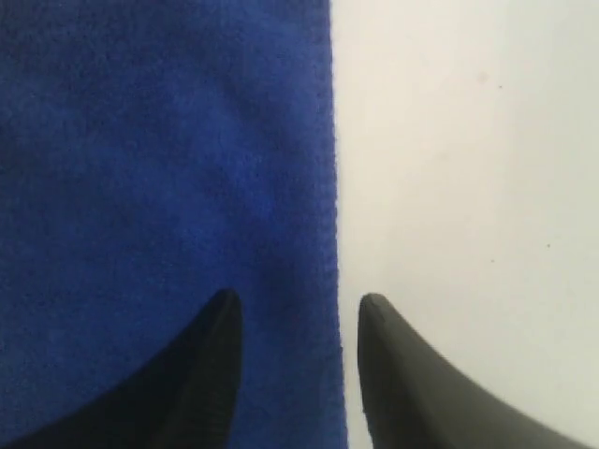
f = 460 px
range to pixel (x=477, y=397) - 0.073 m
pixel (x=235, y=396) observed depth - 0.111 m
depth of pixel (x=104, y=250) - 0.123 m
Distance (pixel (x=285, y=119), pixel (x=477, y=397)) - 0.081 m
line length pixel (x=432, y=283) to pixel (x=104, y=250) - 0.092 m
